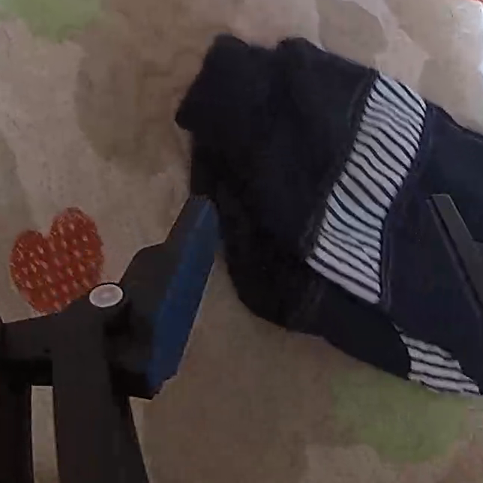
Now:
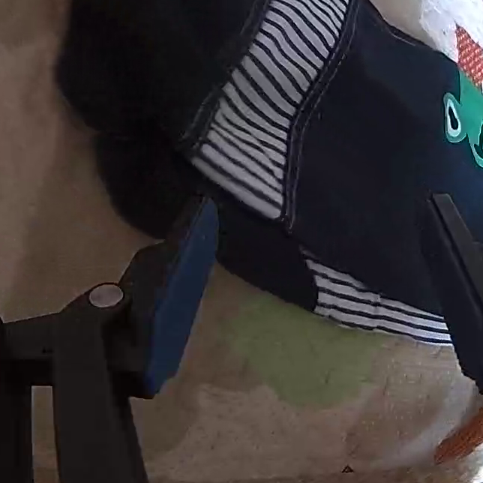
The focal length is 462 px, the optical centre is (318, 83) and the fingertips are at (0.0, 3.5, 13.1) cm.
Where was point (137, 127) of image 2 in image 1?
[259, 237]
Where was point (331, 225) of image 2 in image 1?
[420, 305]
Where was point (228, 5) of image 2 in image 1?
[324, 132]
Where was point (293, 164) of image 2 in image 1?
[386, 258]
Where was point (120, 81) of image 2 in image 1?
[243, 202]
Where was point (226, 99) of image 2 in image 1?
[329, 209]
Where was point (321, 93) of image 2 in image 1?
[407, 197]
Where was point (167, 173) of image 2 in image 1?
[287, 273]
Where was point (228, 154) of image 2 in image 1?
[334, 254]
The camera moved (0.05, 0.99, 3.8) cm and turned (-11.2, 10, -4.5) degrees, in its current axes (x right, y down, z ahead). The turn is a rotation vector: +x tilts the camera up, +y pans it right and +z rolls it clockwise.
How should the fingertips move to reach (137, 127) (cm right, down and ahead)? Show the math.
Same point in image 1: (259, 237)
Lens distortion: too large to triangulate
Depth ≈ 14.5 cm
Right of the camera ≈ -6.0 cm
Down from the camera ≈ 1.5 cm
Offset = (right, down, depth) − fingertips = (-6.0, 1.5, 14.5) − (0.0, 3.5, 13.1) = (-6.0, -2.0, 1.4) cm
If I closed now, would that point be between the fingertips? no
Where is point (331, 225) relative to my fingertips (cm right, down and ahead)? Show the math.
Same point in image 1: (420, 305)
Lens distortion: too large to triangulate
Depth ≈ 19.0 cm
Right of the camera ≈ 0.5 cm
Down from the camera ≈ 6.0 cm
Offset = (right, down, depth) − fingertips = (0.5, 6.0, 19.0) − (0.0, 3.5, 13.1) = (0.5, 2.5, 5.9) cm
If I closed now, would that point be between the fingertips? no
